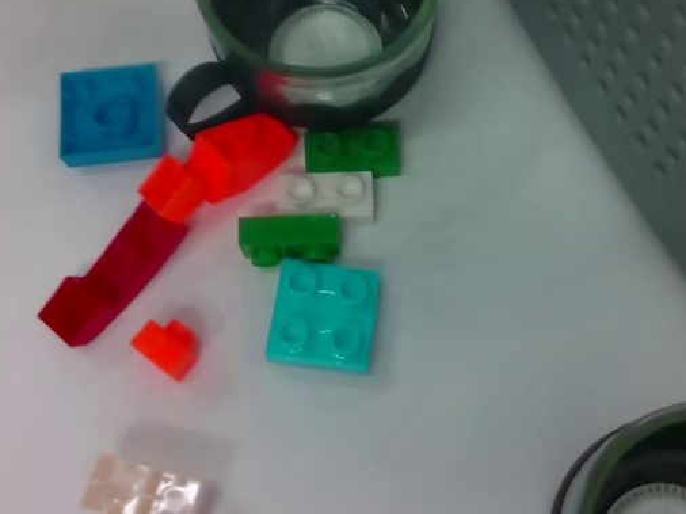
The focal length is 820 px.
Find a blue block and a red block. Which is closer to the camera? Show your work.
Blue block: at (113, 124), depth ≈ 27.7 cm
Red block: at (170, 347), depth ≈ 24.7 cm
Depths: 24.7 < 27.7
Closer: red block
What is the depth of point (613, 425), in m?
0.252
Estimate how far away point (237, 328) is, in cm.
26.0
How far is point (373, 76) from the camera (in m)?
0.248
